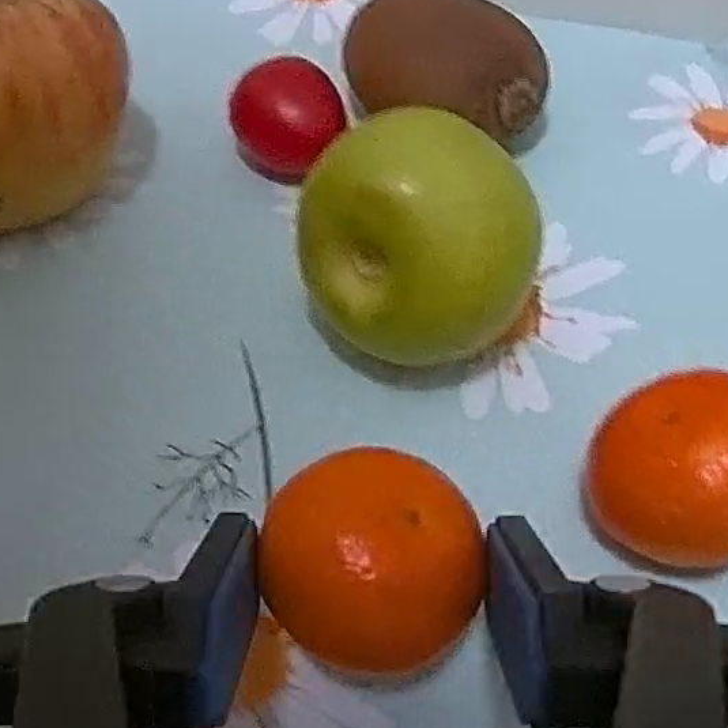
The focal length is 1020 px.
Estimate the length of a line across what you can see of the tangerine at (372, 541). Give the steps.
True size ≈ 3.3 cm
Opposite edges: (372, 447), (372, 679)
Size in the image = 679 - 447 = 232 px
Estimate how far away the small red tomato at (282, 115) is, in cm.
26.6
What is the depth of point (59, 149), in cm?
23.1
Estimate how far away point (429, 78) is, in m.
0.26
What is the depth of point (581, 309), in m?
0.23
